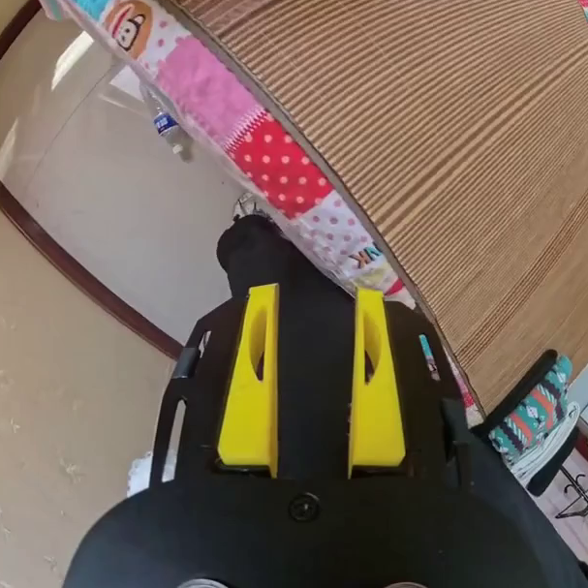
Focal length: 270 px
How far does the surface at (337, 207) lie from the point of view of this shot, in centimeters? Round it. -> 37
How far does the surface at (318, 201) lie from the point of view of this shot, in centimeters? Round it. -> 37
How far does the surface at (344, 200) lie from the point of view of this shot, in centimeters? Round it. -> 36
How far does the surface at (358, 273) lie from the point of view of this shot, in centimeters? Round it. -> 44
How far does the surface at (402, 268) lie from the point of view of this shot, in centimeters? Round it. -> 41
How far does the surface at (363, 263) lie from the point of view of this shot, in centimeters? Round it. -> 43
